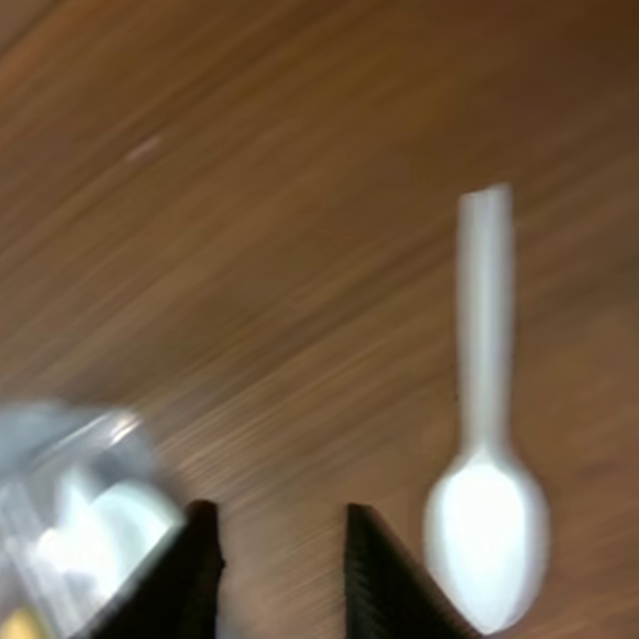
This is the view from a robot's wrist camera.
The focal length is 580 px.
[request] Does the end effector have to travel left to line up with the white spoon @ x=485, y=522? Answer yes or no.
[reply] No.
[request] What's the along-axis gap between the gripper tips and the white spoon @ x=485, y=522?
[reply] 96 mm ahead.
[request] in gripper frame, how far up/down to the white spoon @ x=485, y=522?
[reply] Shift 92 mm down.
